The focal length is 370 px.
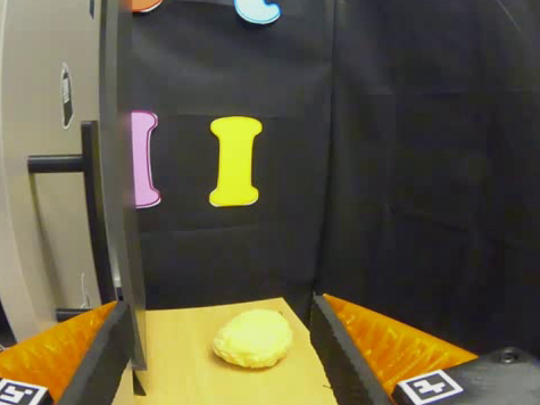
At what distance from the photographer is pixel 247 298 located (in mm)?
1115

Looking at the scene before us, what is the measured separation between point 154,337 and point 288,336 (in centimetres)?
31.4

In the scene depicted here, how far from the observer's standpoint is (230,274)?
3.514ft

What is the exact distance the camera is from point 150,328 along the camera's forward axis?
2.632 ft

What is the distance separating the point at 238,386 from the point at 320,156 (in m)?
0.74

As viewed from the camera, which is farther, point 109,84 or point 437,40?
point 437,40

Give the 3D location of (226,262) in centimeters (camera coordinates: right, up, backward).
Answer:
(-12.2, -20.2, -105.4)

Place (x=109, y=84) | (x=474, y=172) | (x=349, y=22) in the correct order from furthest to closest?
(x=349, y=22) → (x=474, y=172) → (x=109, y=84)

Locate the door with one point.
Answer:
(43, 97)

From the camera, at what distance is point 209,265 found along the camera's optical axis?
40.85 inches

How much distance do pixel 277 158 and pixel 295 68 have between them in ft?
0.97

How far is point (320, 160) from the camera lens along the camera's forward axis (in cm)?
106.7

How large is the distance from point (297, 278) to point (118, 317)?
3.475 feet

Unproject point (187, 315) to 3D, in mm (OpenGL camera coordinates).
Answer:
(-198, -334, -870)

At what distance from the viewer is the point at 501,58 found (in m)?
0.54

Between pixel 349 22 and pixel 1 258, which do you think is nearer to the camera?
pixel 1 258

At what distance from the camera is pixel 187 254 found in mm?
1002

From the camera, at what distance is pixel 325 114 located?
1.04m
